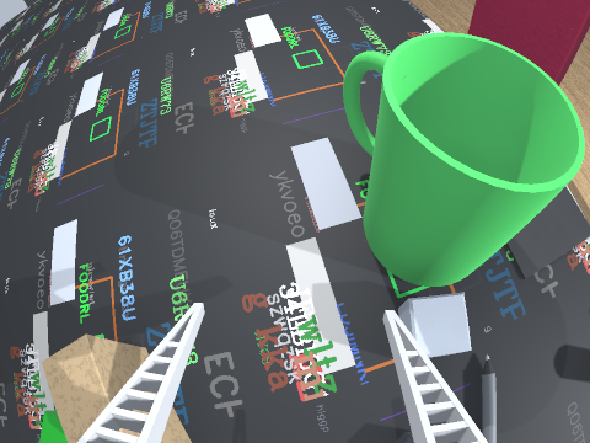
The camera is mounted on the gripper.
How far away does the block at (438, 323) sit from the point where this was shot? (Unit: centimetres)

Approximately 14.6cm.

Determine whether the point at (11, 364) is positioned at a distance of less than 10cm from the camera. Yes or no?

No.

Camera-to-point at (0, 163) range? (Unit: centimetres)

Approximately 29.6cm.

